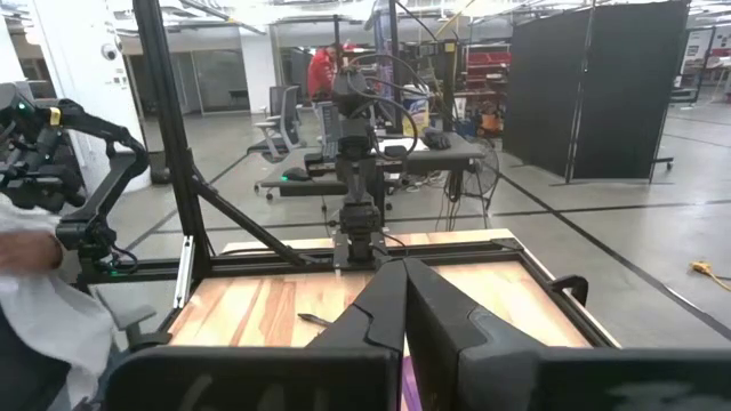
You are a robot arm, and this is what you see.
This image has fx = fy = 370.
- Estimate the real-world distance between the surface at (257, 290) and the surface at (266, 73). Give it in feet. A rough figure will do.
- 14 feet
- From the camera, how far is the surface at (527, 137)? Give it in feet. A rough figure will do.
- 14 feet
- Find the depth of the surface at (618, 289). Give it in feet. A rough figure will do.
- 7 feet
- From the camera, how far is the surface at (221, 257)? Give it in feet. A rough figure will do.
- 3 feet
